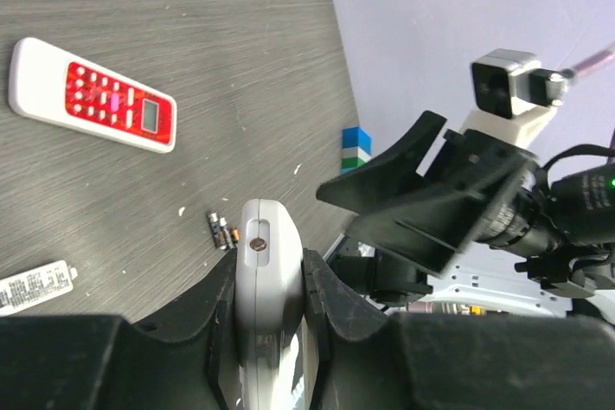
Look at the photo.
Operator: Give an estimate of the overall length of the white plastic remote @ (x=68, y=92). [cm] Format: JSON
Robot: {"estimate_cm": 13.1}
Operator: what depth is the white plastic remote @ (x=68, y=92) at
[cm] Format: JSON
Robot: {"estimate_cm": 26.9}
